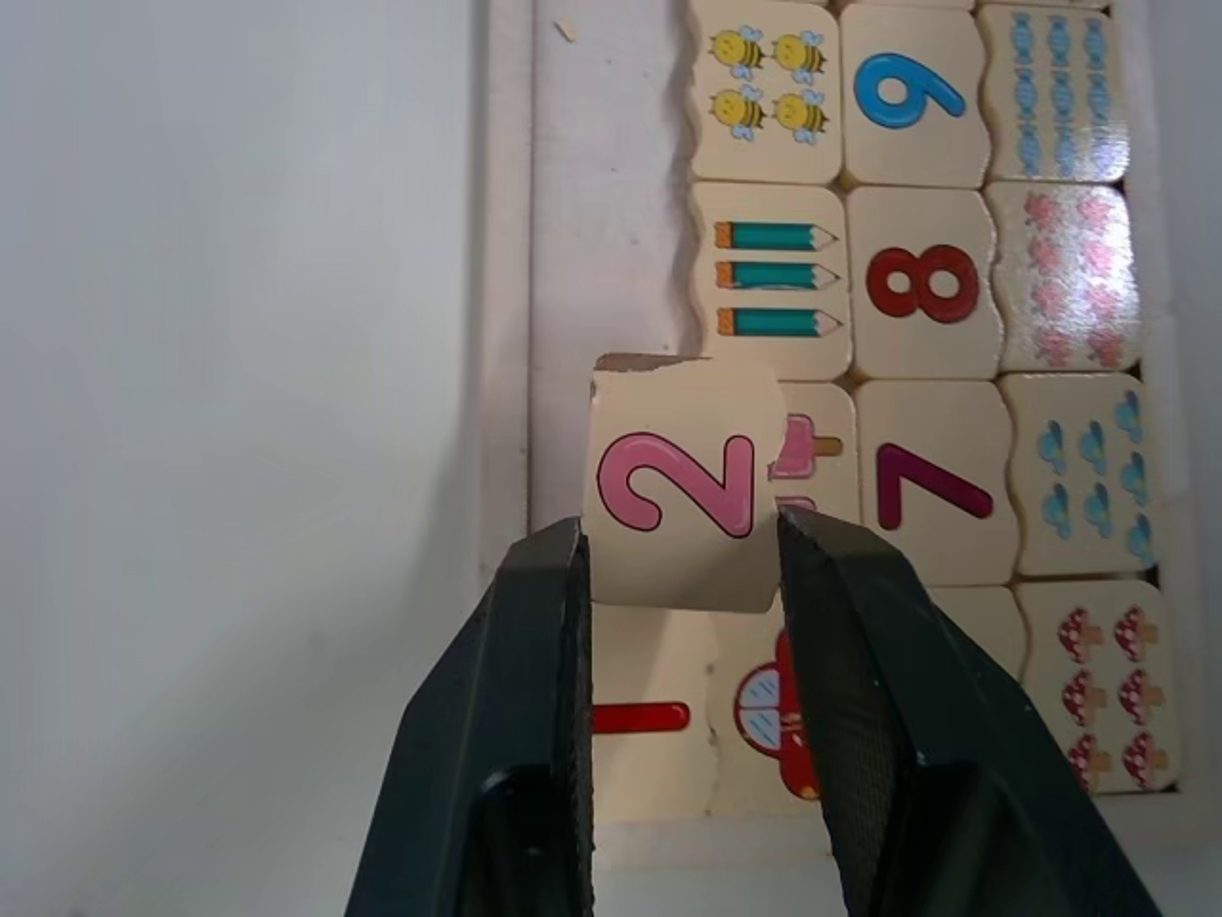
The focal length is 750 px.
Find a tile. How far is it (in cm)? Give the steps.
Position in the image: (927, 319)
Endpoints: (921, 190), (930, 377)
Span in the image = sqrt((930 - 921)^2 + (377 - 190)^2) = 187 px
Actual span ≈ 3.5 cm
Distance = focal length * actual span / span in the image = 750 * 3.5 / 187 = 14.0 cm
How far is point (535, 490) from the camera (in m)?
0.127
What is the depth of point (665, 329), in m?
0.132
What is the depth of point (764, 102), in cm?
13.5
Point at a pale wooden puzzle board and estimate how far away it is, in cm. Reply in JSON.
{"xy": [608, 163], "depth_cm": 13.5}
